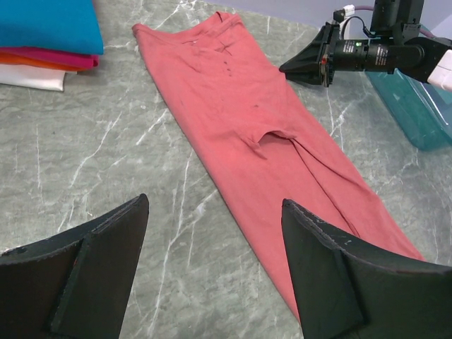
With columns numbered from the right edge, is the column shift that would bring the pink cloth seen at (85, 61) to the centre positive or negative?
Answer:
negative
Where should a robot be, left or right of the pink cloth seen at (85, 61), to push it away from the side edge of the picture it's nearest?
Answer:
left
